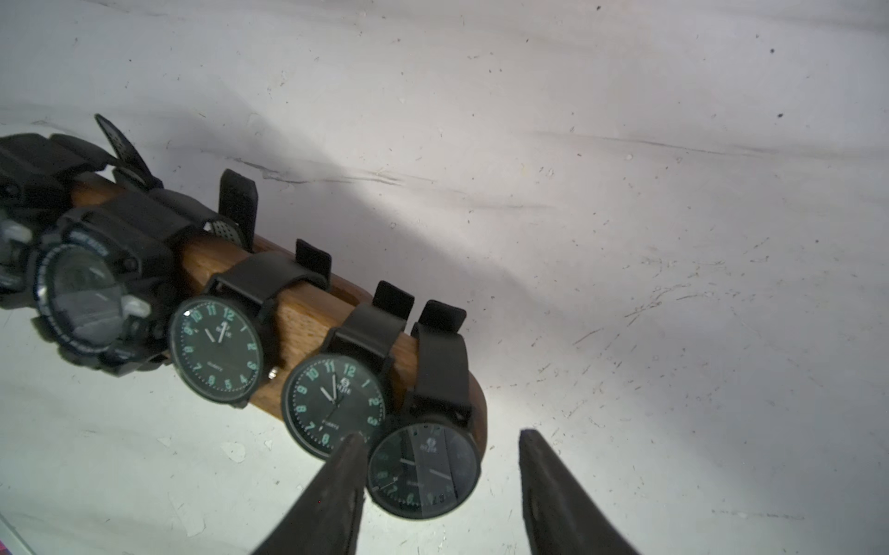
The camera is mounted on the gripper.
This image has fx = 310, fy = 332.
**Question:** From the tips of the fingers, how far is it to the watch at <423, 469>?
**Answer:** about 0.015 m

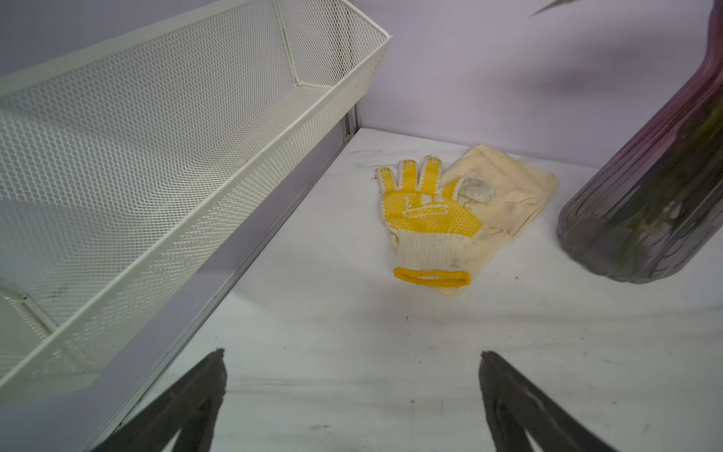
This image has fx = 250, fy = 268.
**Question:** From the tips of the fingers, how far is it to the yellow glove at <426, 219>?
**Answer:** about 0.235 m

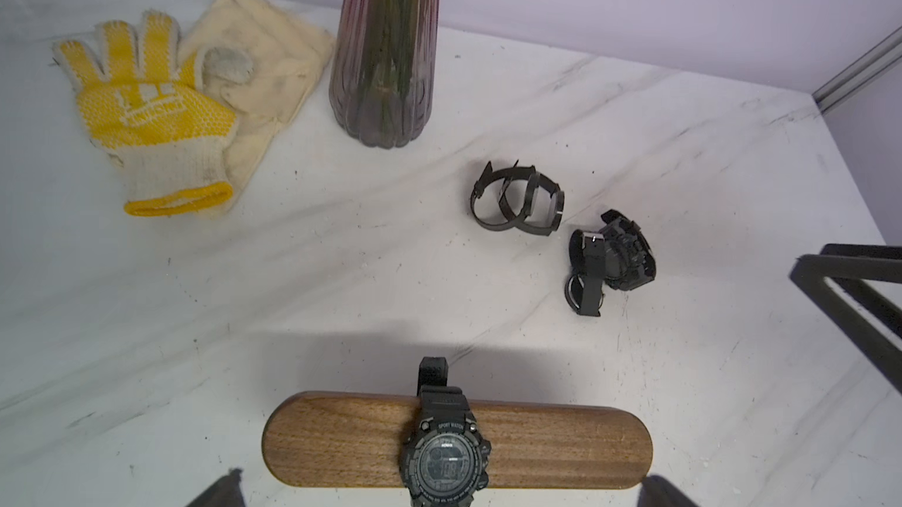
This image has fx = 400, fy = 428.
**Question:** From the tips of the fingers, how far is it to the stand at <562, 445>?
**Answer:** about 0.190 m

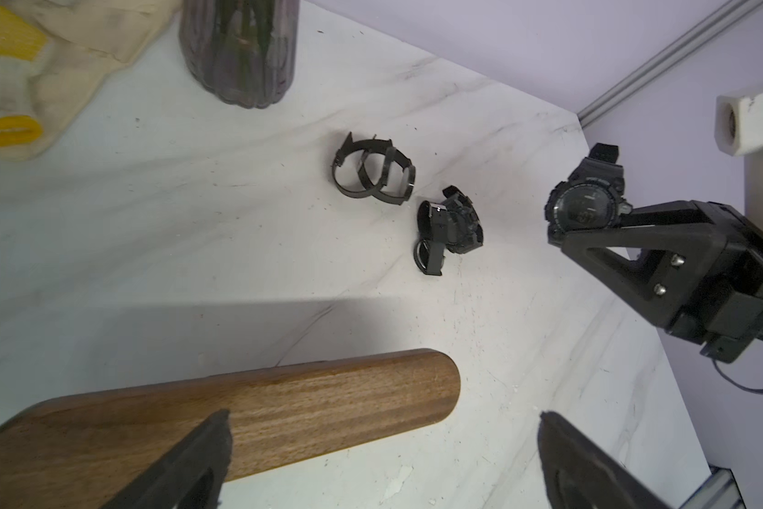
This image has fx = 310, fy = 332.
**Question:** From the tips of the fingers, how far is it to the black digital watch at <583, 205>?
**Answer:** about 0.211 m

